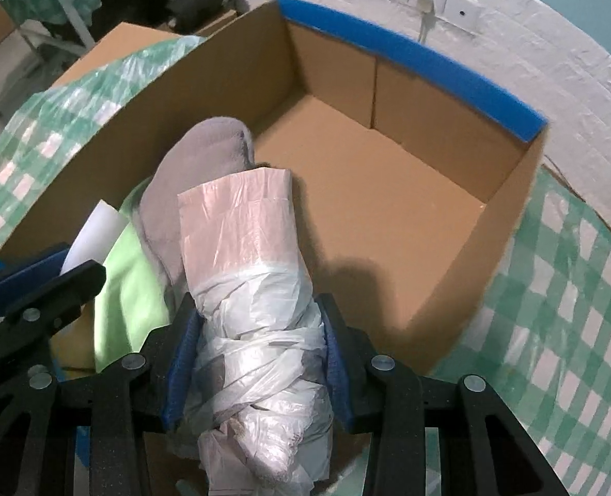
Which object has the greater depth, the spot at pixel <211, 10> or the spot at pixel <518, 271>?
the spot at pixel <211, 10>
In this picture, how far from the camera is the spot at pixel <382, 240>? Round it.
24 cm
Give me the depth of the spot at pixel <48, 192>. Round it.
16 cm
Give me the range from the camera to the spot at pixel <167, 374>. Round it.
7 cm
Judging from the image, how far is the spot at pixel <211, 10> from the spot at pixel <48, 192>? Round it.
88 cm
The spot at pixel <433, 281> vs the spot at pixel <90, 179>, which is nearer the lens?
the spot at pixel <90, 179>
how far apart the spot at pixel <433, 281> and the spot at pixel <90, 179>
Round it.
26 cm
